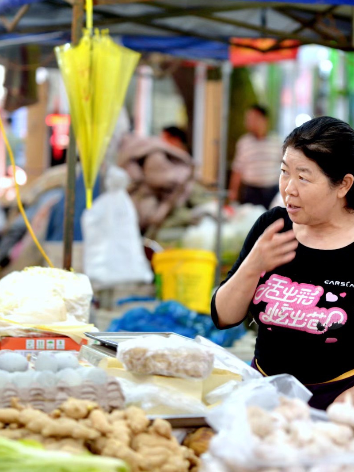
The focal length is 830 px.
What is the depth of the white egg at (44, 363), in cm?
245.3
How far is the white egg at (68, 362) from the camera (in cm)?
246.9
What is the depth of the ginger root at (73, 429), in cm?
211.3
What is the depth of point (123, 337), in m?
2.95
